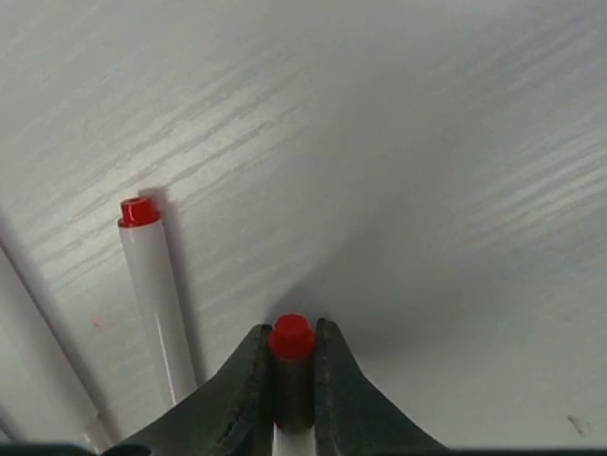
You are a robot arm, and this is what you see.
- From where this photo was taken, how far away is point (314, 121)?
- Roughly 134 mm.
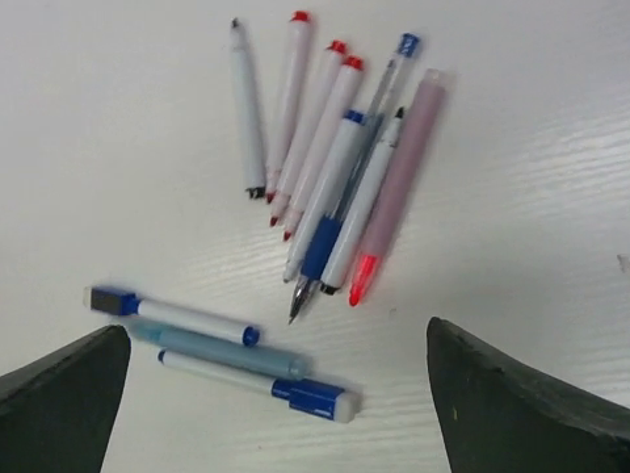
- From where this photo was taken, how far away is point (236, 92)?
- Roughly 255 mm.
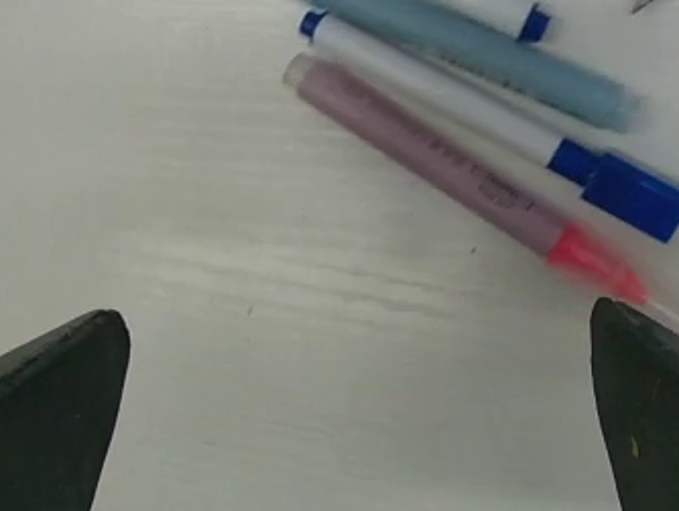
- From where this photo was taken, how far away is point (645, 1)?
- Roughly 178 mm.
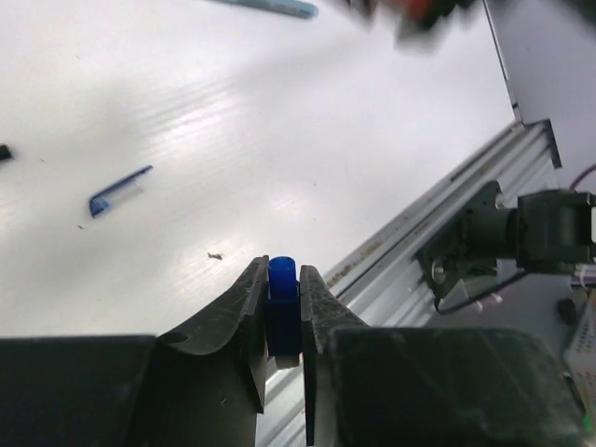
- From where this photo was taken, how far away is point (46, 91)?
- Roughly 219 mm.
